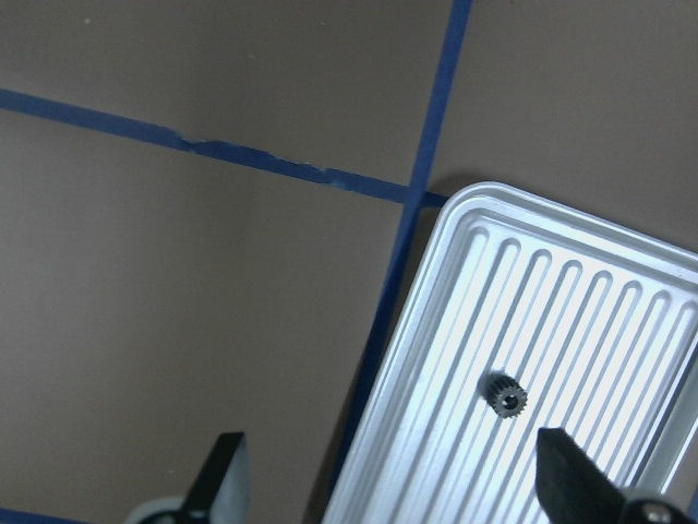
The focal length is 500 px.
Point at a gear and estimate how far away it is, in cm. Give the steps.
Location: (505, 395)
Edges: (491, 406), (517, 383)
Apparent span = √((517 − 491)² + (406 − 383)²) = 35 px
Physical span ≈ 2.0 cm
Depth = focal length × physical span / apparent span = 500 × 2.0 / 35 = 28.6 cm
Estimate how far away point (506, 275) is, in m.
0.287
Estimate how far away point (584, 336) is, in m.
0.297
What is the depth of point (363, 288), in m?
0.285
